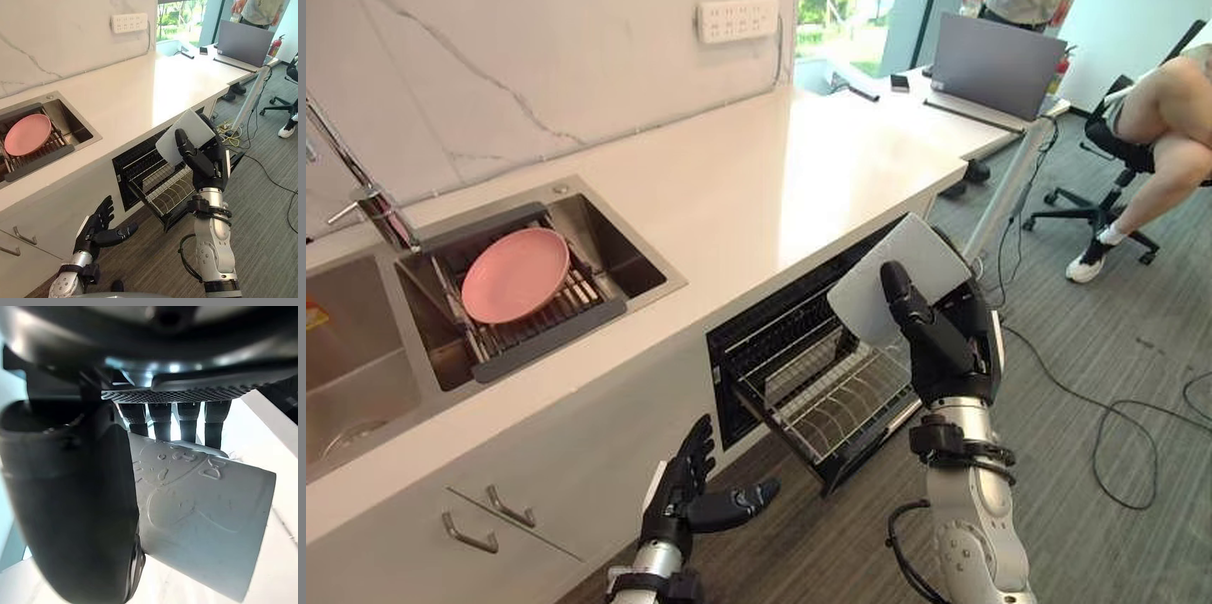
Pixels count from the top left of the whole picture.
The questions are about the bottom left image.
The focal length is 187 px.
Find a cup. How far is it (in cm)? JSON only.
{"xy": [206, 514], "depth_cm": 8.4}
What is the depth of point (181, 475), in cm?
9.6
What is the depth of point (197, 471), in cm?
9.6
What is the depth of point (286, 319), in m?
0.039
